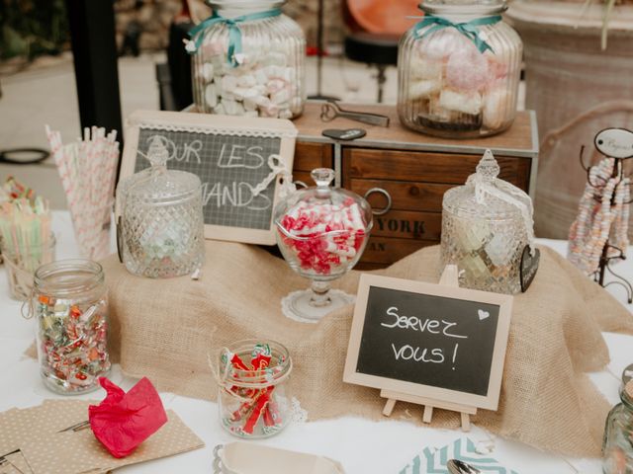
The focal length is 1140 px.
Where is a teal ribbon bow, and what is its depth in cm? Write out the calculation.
Position in the image: (231, 32)
Opposite edges: (186, 46), (280, 13)
Span in pixels = sqrt((280 - 186)^2 + (46 - 13)^2) = 100 px
Physical span: about 13.8 cm
Depth = focal length * physical span / span in pixels = 1140 * 13.8 / 100 = 157.3 cm
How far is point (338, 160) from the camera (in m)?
1.577
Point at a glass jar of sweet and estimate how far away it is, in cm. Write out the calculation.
Position in the image: (321, 241)
Opposite edges: (312, 318), (329, 170)
Span in pixels = sqrt((329 - 312)^2 + (318 - 170)^2) = 149 px
Physical span: about 18.7 cm
Depth = focal length * physical span / span in pixels = 1140 * 18.7 / 149 = 143.1 cm
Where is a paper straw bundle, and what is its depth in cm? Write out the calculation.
Position in the image: (88, 186)
Opposite edges: (84, 128), (96, 259)
Span in pixels = sqrt((96 - 84)^2 + (259 - 128)^2) = 132 px
Physical span: about 18.5 cm
Depth = focal length * physical span / span in pixels = 1140 * 18.5 / 132 = 159.8 cm
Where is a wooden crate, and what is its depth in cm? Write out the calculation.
Position in the image: (408, 173)
Opposite edges: (294, 175), (535, 171)
Span in pixels = sqrt((535 - 294)^2 + (175 - 171)^2) = 241 px
Physical span: about 33.3 cm
Depth = focal length * physical span / span in pixels = 1140 * 33.3 / 241 = 157.5 cm
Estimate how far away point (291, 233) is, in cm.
141.1
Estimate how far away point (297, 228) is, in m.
1.408
